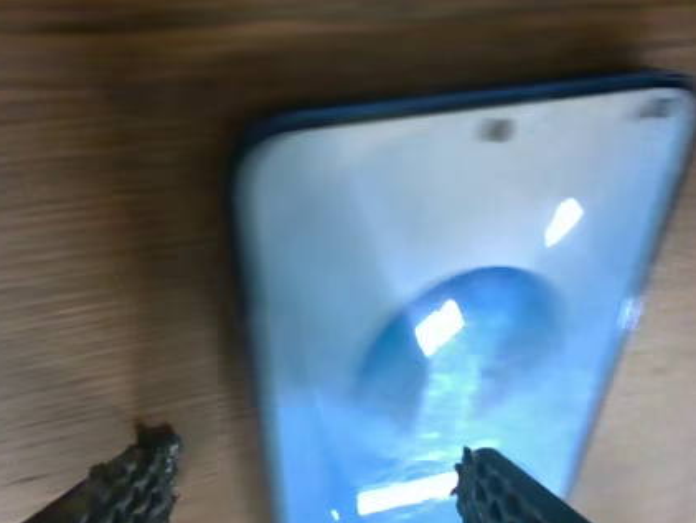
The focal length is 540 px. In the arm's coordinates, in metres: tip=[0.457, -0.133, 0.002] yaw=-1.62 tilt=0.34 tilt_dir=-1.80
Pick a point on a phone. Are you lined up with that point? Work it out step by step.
Phone: at (449, 215)
Spot straight below the gripper: (315, 464)
Offset right in the image ≈ 0.019 m
Offset up in the image ≈ 0.047 m
Image right, in the arm's axes = (cos(yaw), sin(yaw)) = (cos(-1.62), sin(-1.62)) = (-0.049, -0.999)
Image up, in the arm's axes = (-sin(yaw), cos(yaw)) = (0.999, -0.049)
Move = offset right × image right + offset up × image up = 0.019 × (-0.049, -0.999) + 0.047 × (0.999, -0.049) = (0.046, -0.021) m
New position = tip + move = (0.457, -0.133) + (0.046, -0.021) = (0.503, -0.154) m
Distance to move = √(0.046² + (-0.021)²) = 0.051 m
Lined up (within 0.02 m)? 0.051 ≥ 0.02, so no
